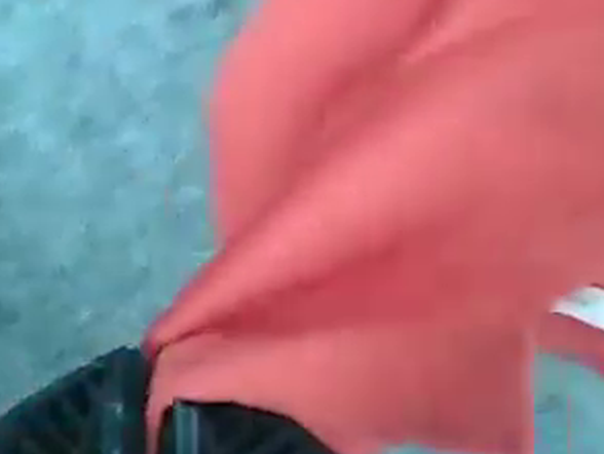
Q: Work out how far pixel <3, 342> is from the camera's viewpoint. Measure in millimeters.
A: 214 mm, roughly.
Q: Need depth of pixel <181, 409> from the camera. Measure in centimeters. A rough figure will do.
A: It's 12 cm away.
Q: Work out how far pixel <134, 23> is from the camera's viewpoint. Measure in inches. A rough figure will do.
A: 8 in or so.
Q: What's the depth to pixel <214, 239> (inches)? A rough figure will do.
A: Depth: 8 in.
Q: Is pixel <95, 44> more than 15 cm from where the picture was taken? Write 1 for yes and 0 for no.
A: 1
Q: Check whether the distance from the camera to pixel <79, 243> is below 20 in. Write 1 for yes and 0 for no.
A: 1
